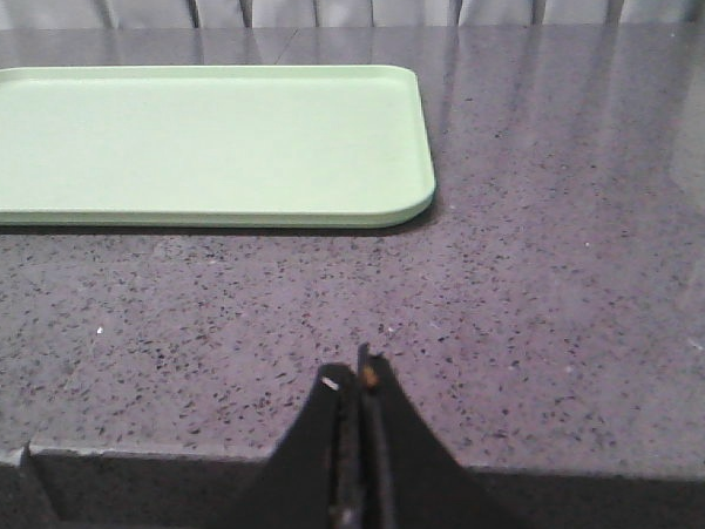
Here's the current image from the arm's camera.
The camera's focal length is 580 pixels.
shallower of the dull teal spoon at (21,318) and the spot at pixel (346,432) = Dull teal spoon not found
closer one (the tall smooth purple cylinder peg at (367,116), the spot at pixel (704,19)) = Not visible
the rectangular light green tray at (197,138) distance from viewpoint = 38.3 cm
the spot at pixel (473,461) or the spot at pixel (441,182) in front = The spot at pixel (473,461)
